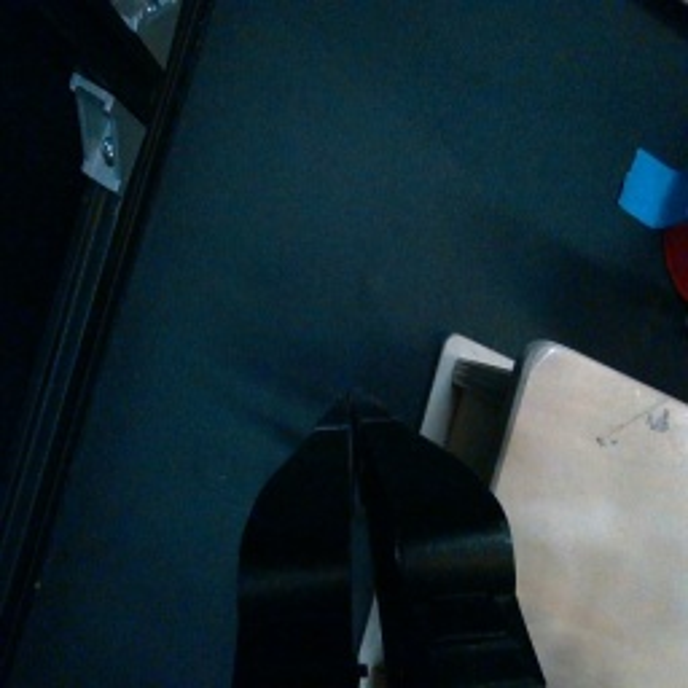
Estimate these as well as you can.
true distance point (189, 606) to point (197, 554): 2.3cm
Distance (point (213, 573), point (189, 528)): 2.4cm
estimated depth of point (197, 554): 23.4cm
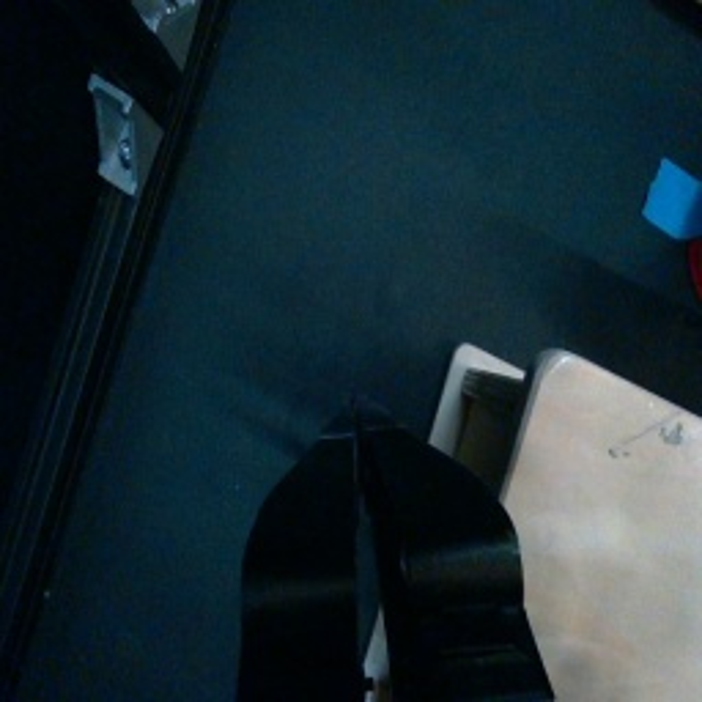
true distance point (431, 193) to point (338, 366): 8.5cm
Distance (point (248, 239), point (278, 267)): 1.9cm
estimated depth of point (239, 261): 22.8cm
